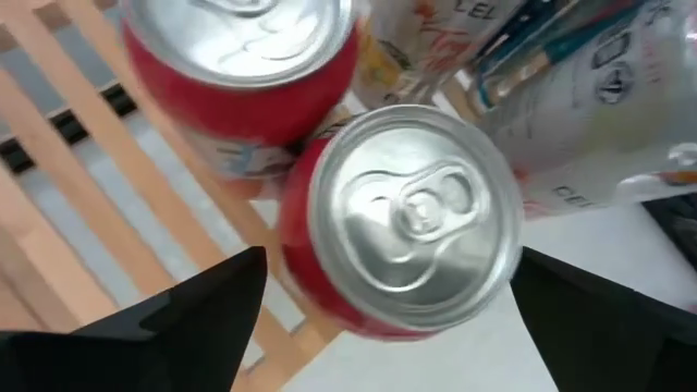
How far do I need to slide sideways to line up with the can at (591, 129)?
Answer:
Right: 6.1 cm
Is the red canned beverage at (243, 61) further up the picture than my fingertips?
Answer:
Yes
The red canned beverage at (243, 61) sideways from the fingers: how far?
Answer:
Left: 3.6 cm
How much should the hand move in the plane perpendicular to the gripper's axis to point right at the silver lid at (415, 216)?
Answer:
Right: 0.4 cm and up: 2.5 cm
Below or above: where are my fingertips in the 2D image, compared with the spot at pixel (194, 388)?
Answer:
Above
